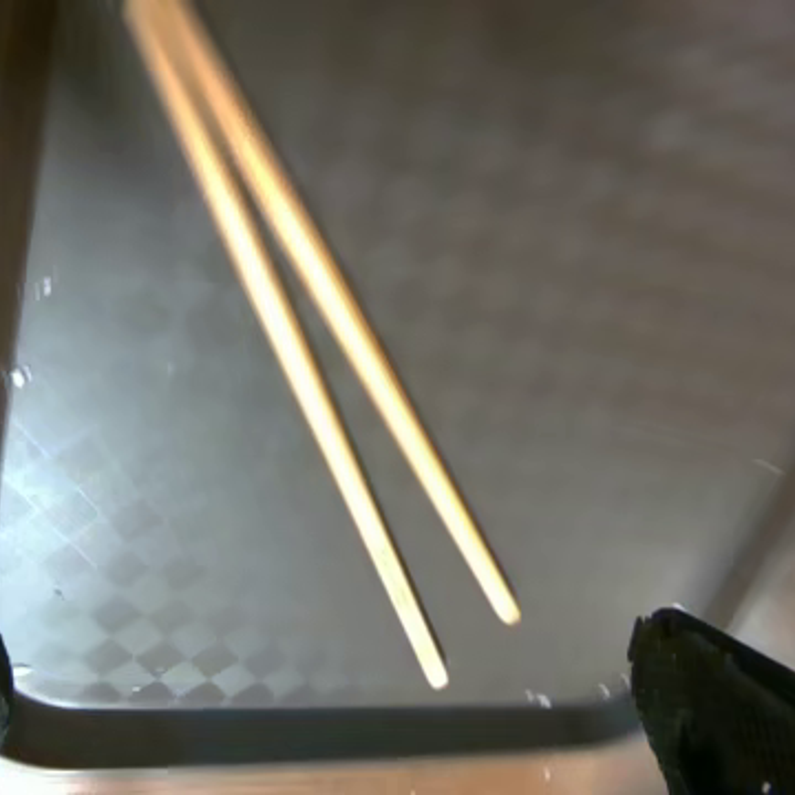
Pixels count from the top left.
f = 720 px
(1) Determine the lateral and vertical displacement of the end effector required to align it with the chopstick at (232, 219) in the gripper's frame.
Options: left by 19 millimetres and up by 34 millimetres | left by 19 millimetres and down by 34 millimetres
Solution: left by 19 millimetres and up by 34 millimetres
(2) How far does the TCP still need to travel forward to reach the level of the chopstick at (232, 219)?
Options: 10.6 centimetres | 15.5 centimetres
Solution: 10.6 centimetres
